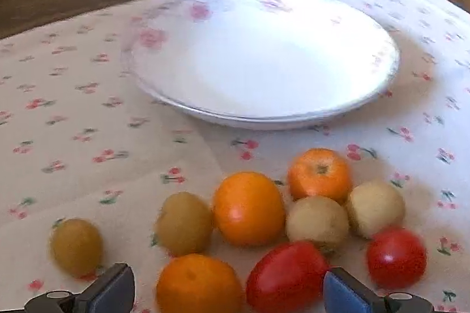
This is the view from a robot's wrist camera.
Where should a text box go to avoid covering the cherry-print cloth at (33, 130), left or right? Right
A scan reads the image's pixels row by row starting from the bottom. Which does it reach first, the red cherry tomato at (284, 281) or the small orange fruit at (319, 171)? The red cherry tomato
